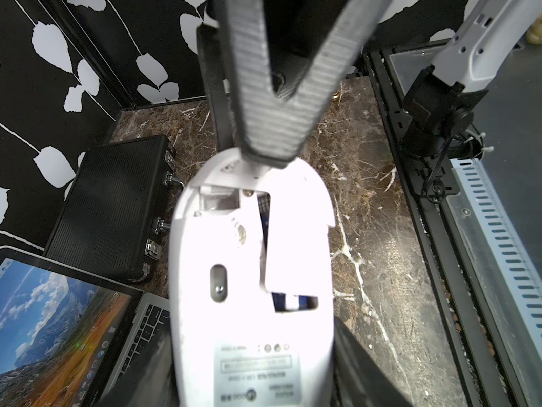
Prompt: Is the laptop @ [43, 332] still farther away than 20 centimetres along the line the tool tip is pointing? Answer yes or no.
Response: No

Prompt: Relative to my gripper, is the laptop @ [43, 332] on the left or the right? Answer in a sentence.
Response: Measured against the claw, the laptop @ [43, 332] lies left.

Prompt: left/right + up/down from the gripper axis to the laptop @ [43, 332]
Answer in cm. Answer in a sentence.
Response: The sideways and vertical offset from the gripper's axis to the laptop @ [43, 332] is 27.5 centimetres left and 19.5 centimetres down.

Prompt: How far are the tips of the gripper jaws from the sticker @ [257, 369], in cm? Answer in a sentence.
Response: The sticker @ [257, 369] sits 2.2 centimetres from the gripper's fingertips.

